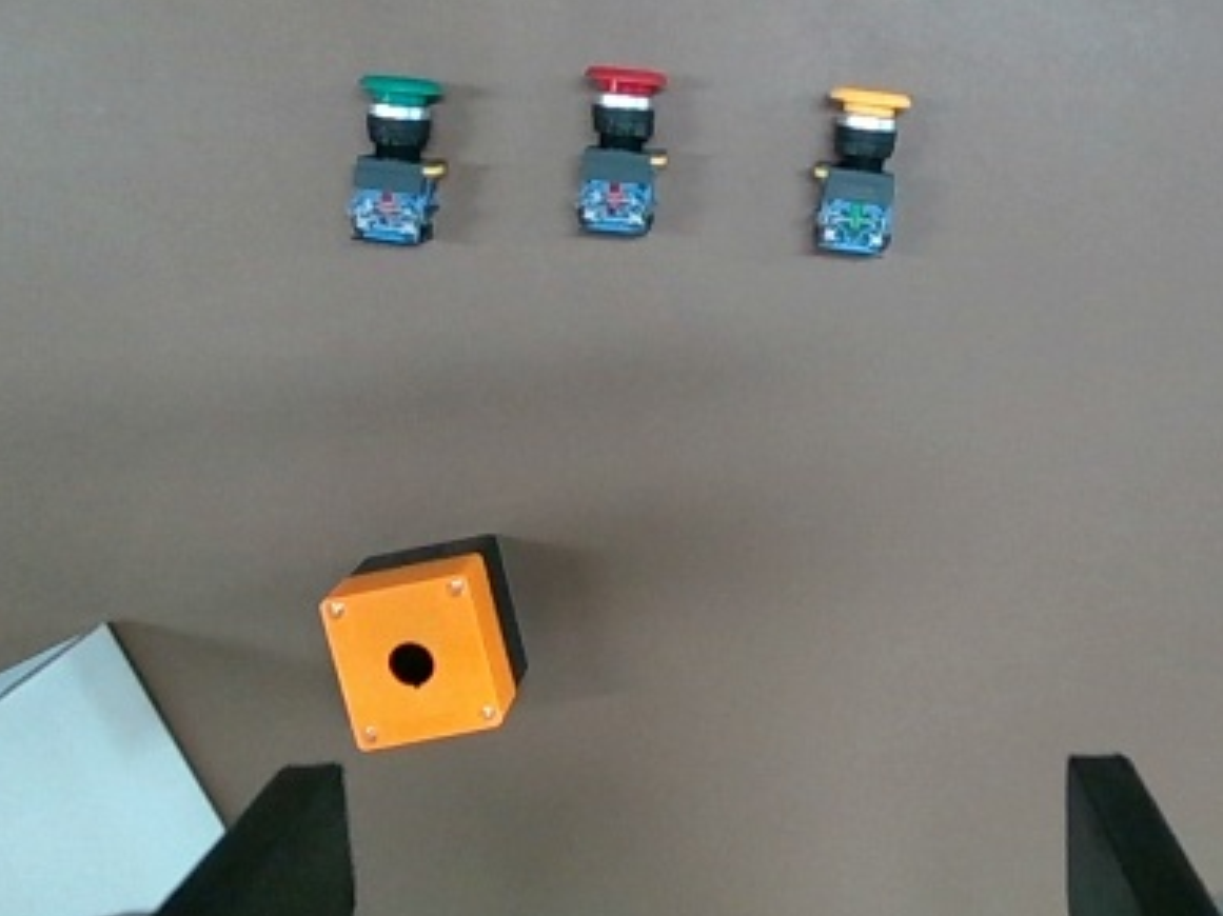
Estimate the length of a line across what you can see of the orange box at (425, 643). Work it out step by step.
Physical size ≈ 8.7 cm
Opposite edges: (336, 665), (517, 621)
Apparent size = √((517 - 336)² + (665 - 621)²) = 186 px
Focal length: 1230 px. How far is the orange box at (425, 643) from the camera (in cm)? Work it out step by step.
Distance = focal length · physical size / apparent size = 1230 · 8.7 / 186 = 57.5 cm
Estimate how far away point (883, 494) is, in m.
0.628
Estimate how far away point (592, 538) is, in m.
0.630
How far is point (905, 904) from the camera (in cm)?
66.3
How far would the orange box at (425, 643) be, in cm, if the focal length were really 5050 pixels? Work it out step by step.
Distance = focal length · physical size / apparent size = 5050 · 8.7 / 186 = 236.2 cm
